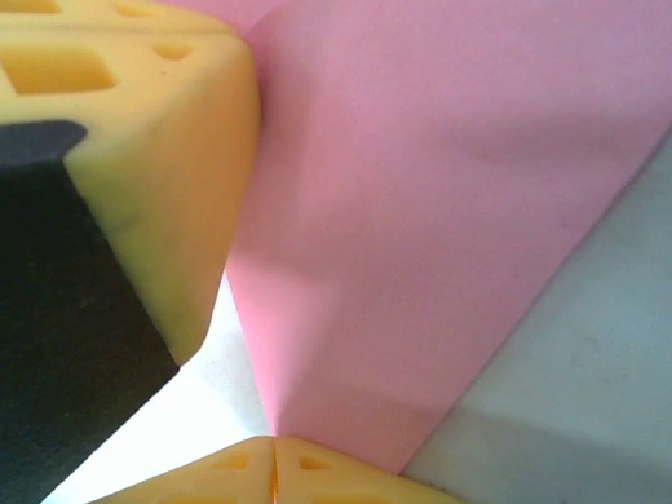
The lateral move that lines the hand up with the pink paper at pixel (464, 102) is 2 centimetres to the right.
